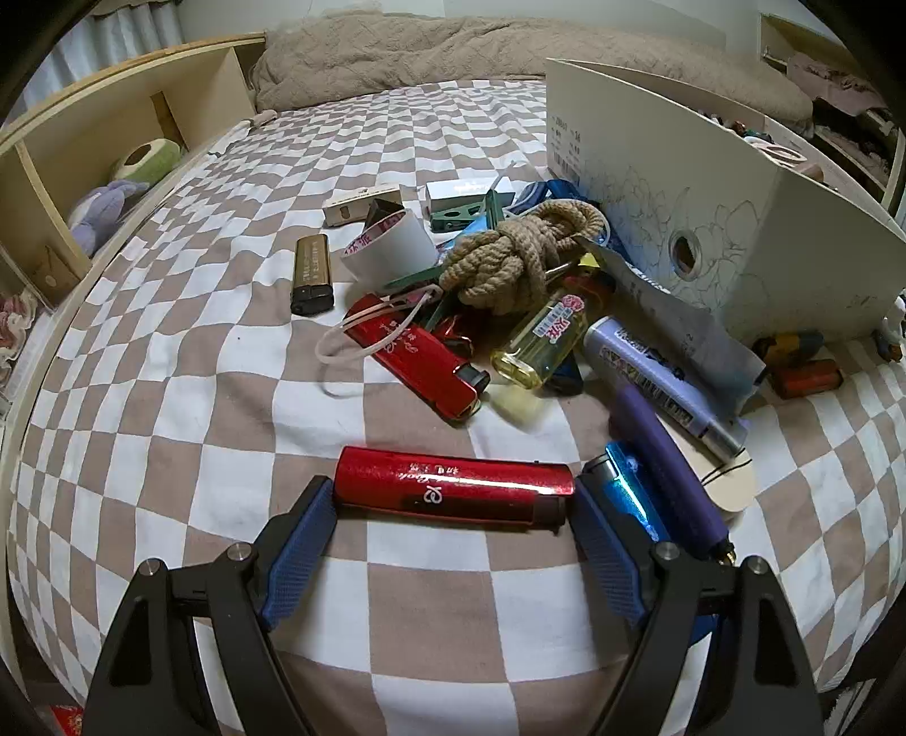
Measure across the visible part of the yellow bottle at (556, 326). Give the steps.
True size ≈ 2.0 cm
Edge pixels: (540, 310), (575, 344)
Size in pixels = √((575 − 540)² + (344 − 310)²) = 49 px
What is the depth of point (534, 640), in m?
0.08
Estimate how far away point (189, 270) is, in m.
0.22
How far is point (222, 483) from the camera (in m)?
0.12
